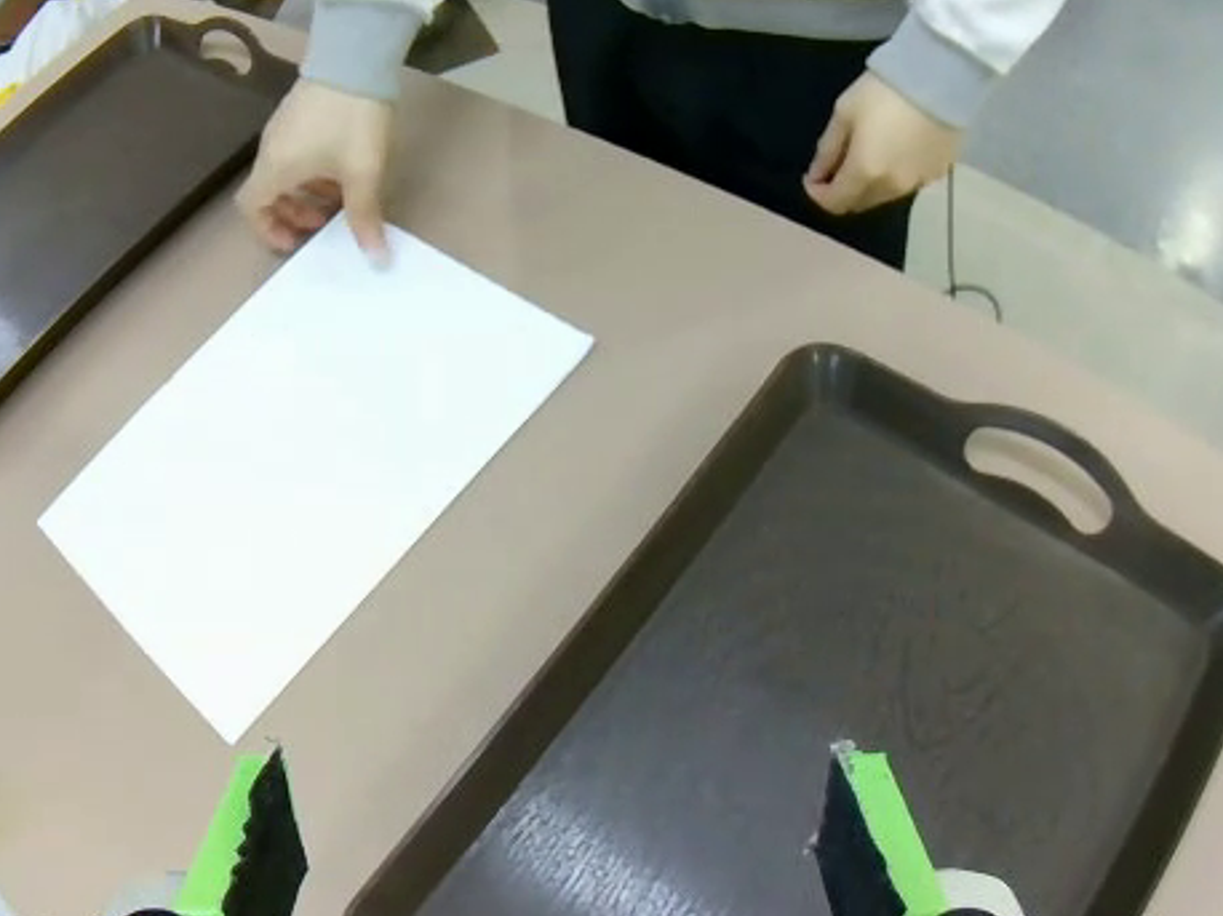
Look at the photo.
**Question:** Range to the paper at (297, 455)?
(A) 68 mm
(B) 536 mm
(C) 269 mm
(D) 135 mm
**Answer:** (B) 536 mm

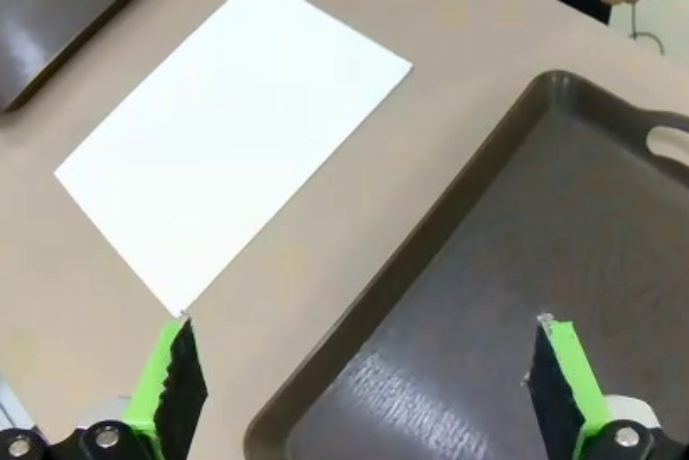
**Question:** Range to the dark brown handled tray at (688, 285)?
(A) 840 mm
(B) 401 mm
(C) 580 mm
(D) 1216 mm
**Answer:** (B) 401 mm

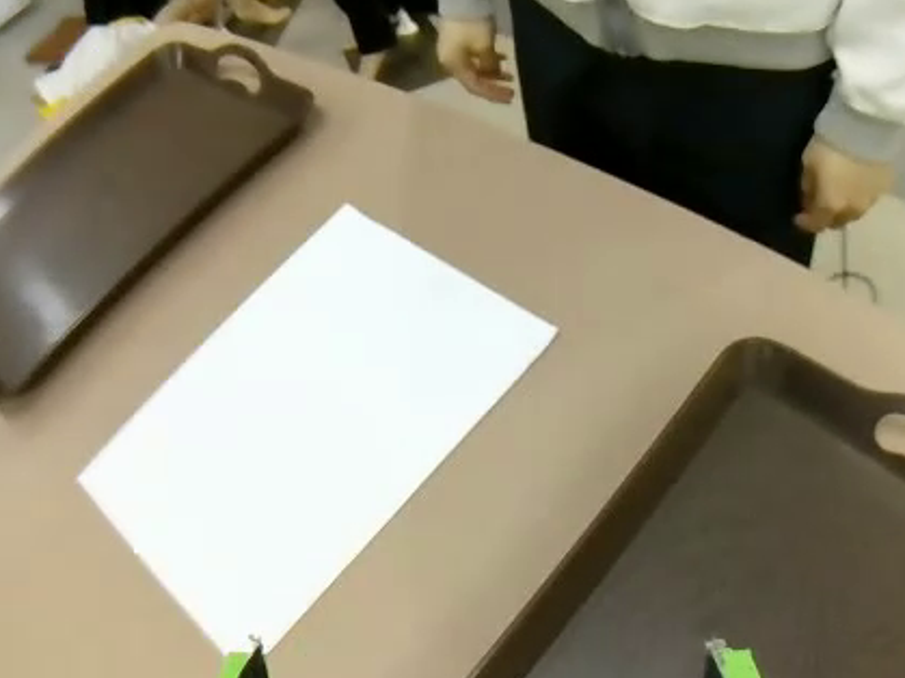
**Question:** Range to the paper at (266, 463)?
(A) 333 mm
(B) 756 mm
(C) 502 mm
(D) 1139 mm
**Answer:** (C) 502 mm

